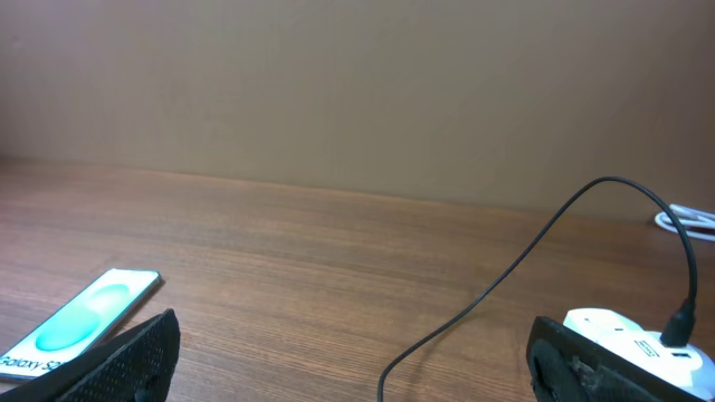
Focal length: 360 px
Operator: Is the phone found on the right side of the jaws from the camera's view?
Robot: No
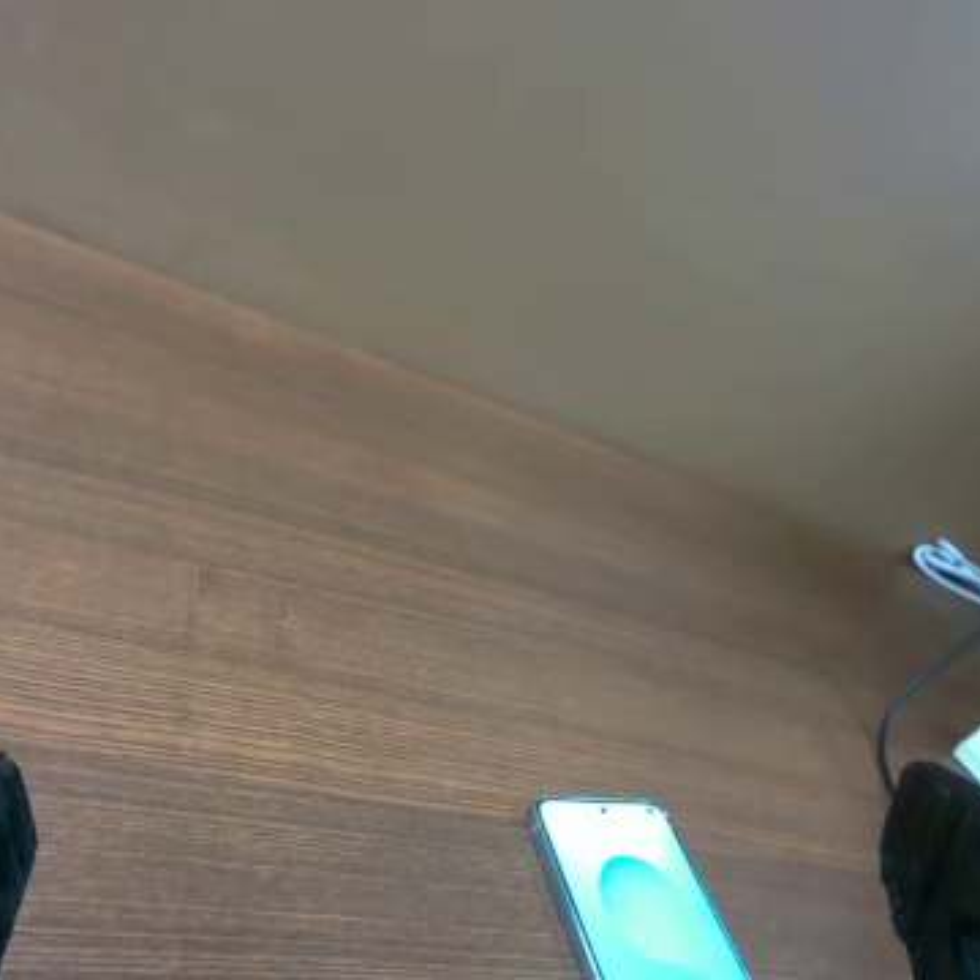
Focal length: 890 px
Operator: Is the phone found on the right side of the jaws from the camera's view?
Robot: Yes
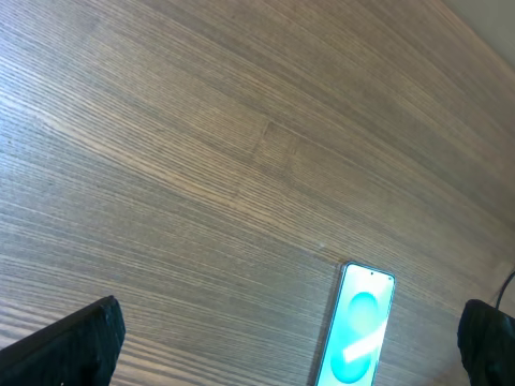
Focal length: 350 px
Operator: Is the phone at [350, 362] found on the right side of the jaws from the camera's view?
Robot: Yes
